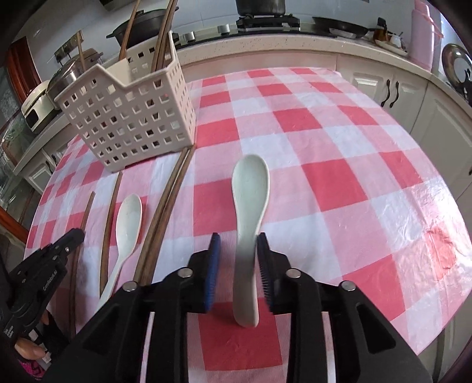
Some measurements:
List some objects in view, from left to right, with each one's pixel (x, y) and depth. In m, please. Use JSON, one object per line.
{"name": "brown wooden chopstick", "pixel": [104, 258], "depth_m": 0.149}
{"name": "white plastic basket", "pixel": [126, 114], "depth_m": 0.163}
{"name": "brown wooden chopstick", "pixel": [147, 275], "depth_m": 0.135}

